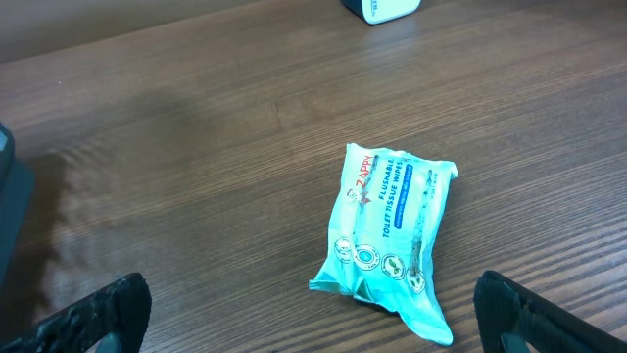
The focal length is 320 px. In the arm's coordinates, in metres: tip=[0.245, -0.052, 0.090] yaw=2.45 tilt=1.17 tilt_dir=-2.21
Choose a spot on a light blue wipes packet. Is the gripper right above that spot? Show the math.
Light blue wipes packet: at (388, 209)
Spot straight below the gripper: below the picture
Offset right in the picture: about 0.037 m
Offset up in the picture: about 0.073 m
Picture right, in the arm's axes = (cos(yaw), sin(yaw)) = (cos(2.45), sin(2.45)) = (-0.770, 0.638)
Picture up, in the arm's axes = (-sin(yaw), cos(yaw)) = (-0.638, -0.770)
Move = offset right * picture right + offset up * picture up = 0.037 * (-0.770, 0.638) + 0.073 * (-0.638, -0.770) = (-0.075, -0.033) m
Goal = tip + move = (0.245, -0.052) + (-0.075, -0.033) = (0.170, -0.085) m
Distance to move = sqrt((-0.075)^2 + (-0.033)^2) = 0.082 m
Lined up (within 0.02 m)? 0.082 >= 0.02, so no
